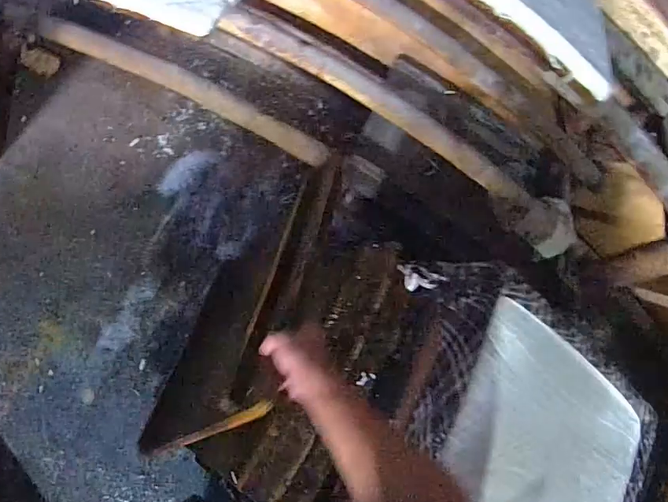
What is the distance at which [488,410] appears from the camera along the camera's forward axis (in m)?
0.70

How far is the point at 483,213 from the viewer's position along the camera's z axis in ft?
3.90

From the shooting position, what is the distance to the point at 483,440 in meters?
0.69

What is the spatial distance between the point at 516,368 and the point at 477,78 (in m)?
0.73

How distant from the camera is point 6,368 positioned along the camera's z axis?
0.98m

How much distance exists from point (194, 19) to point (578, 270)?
0.89 meters

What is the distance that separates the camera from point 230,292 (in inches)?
44.11

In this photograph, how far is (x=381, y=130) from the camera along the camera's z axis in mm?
1207

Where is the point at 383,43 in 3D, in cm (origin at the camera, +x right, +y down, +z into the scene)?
(17.3, -58.8, 130.2)

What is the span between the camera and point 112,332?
1.10m

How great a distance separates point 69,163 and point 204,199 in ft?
1.27

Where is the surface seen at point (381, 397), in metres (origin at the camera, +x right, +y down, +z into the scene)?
(0.082, 0.228, 0.755)

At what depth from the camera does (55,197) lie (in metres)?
1.13

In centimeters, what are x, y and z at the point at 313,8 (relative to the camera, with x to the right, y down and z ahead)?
(-1.6, -69.9, 128.7)

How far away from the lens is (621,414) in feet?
2.57
